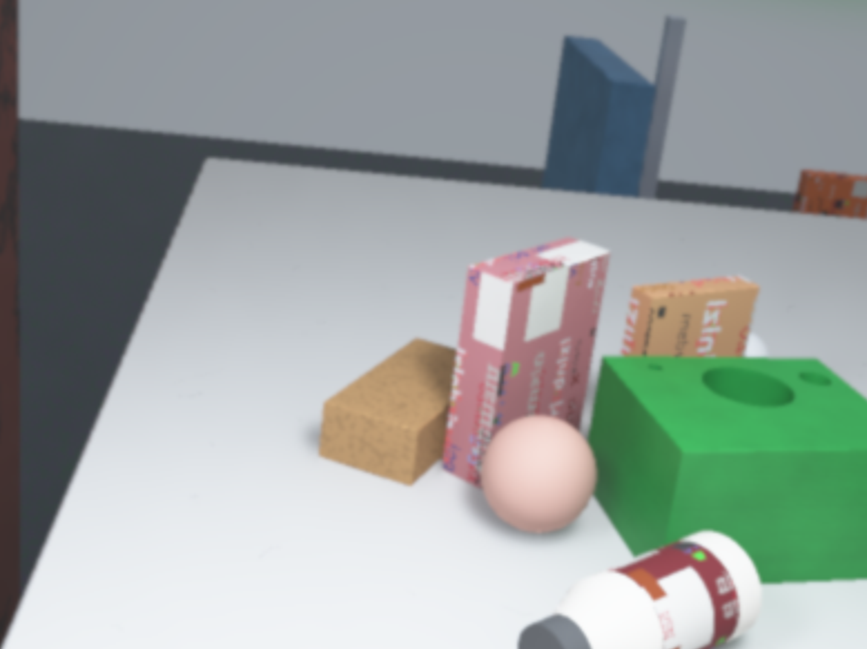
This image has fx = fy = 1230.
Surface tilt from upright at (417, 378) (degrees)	90
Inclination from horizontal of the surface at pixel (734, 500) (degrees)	90
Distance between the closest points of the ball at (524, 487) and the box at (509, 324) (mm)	8
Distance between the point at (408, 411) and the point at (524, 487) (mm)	91
